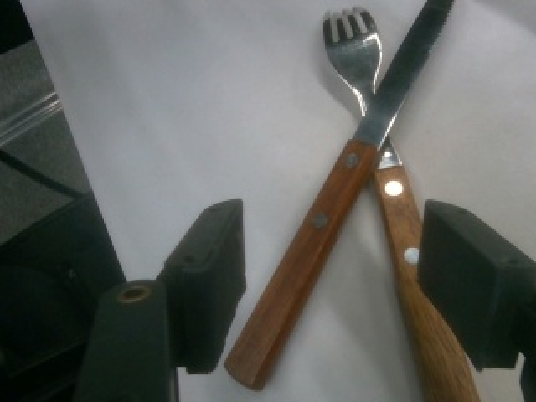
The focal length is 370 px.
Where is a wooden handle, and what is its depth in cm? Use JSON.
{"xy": [267, 330], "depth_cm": 12.4}
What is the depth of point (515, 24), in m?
0.172
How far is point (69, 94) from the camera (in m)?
0.202
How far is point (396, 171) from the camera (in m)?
0.140
